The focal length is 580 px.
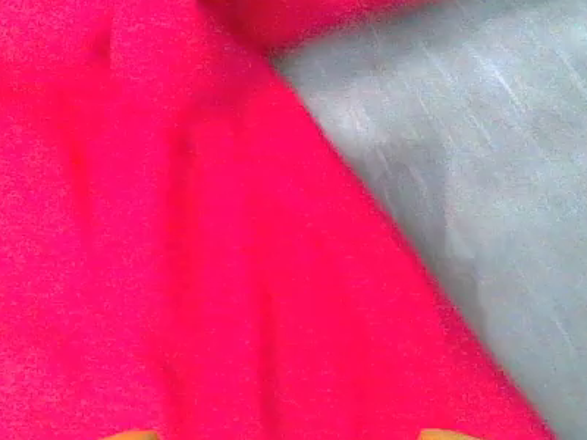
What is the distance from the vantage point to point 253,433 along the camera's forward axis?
0.158 meters

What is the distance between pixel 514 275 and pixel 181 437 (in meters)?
0.103

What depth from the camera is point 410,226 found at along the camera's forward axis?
0.500 feet

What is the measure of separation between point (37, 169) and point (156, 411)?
0.258 ft

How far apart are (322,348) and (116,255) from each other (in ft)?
0.211

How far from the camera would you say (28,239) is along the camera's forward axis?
168mm

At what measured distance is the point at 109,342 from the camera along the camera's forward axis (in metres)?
0.165

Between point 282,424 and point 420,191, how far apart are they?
75 mm

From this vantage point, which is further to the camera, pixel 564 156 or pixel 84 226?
pixel 84 226

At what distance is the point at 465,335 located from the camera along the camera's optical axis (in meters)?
0.151

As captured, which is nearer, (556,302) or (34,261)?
(556,302)

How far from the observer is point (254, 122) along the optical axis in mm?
157

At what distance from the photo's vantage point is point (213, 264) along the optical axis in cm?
16.1

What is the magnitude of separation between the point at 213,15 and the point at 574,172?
0.101m

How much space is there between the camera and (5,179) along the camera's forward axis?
168mm

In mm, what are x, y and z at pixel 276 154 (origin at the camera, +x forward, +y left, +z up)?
(156, 5, 18)

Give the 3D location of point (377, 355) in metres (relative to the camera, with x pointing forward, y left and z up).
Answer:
(0.155, -0.023, -0.037)

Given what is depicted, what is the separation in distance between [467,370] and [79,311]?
11.1 centimetres

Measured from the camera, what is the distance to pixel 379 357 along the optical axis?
0.155 m

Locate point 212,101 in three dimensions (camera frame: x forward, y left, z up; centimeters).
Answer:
(15.7, 2.2, 3.2)
